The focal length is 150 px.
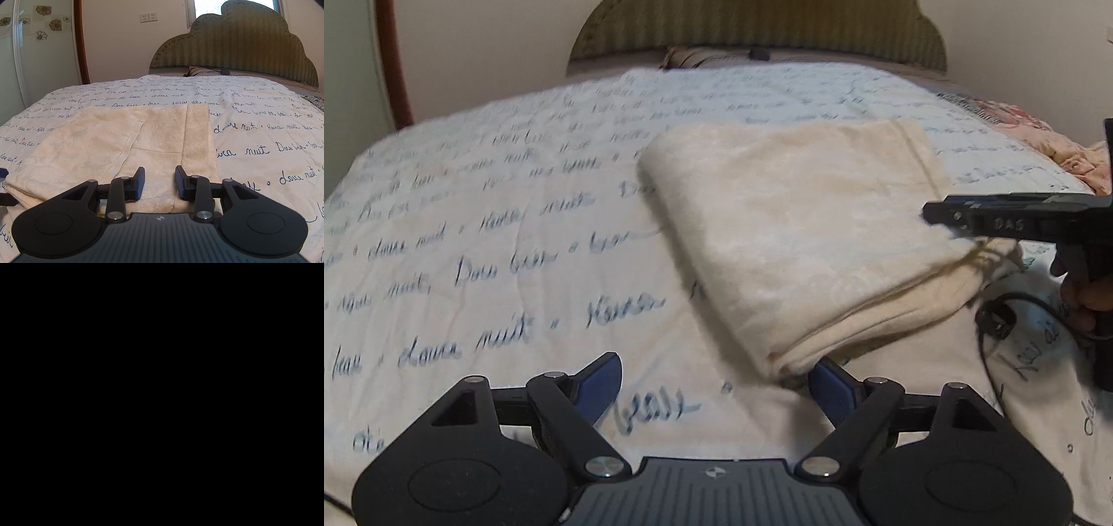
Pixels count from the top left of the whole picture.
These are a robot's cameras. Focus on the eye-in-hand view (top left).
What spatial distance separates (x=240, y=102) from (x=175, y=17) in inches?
51.77

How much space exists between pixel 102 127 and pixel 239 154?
0.655 ft

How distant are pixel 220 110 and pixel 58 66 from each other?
1485mm

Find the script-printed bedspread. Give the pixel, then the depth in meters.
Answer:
[263,131], 0.241 meters

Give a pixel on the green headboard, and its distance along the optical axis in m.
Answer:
[243, 44], 1.131 m

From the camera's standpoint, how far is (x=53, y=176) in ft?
0.444

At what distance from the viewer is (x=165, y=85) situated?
0.539 m

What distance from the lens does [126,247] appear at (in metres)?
0.040

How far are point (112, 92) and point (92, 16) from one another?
1.432 metres

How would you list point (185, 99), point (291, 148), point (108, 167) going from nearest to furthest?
point (108, 167)
point (291, 148)
point (185, 99)

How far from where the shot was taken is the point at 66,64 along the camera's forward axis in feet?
3.911

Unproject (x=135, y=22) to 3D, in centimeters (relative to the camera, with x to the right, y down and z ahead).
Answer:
(-26.6, -114.8, 118.2)

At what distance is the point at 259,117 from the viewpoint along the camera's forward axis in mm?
289

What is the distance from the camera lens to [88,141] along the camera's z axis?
7.29 inches

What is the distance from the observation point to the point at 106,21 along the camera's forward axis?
1.183m

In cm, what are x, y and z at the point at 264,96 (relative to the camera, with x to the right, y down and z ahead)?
(35.1, -13.7, 41.9)

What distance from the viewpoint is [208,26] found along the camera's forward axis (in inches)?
43.26

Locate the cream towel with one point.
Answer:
[121,145]

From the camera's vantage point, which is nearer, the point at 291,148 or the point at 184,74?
the point at 291,148

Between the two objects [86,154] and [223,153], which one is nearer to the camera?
[86,154]
